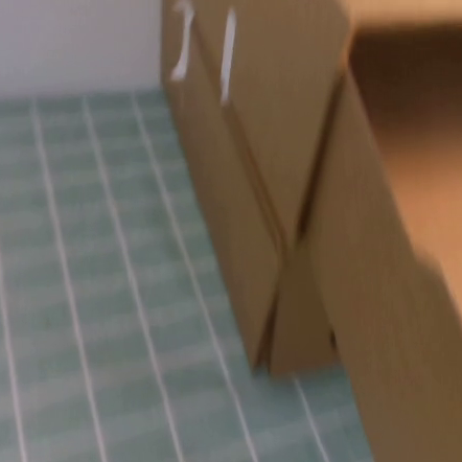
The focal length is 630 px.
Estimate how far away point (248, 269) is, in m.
0.445
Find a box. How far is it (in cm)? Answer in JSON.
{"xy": [282, 321], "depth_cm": 41.6}
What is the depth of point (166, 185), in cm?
58.5
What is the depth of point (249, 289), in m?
0.453
